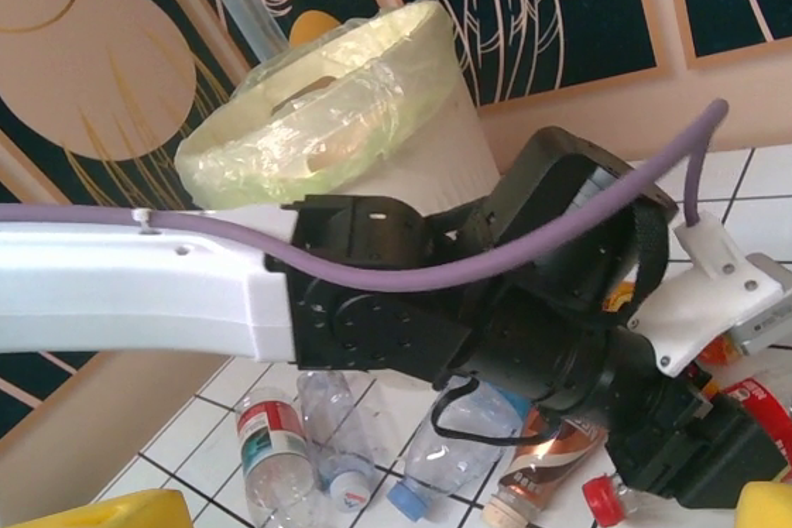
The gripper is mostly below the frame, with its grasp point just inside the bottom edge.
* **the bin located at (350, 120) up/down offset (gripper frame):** up: 1.7 centimetres
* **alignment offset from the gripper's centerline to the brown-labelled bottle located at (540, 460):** right: 6.3 centimetres / down: 20.5 centimetres
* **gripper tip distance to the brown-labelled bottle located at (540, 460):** 32.5 centimetres
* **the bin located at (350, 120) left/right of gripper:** left
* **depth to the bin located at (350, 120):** 38.8 centimetres
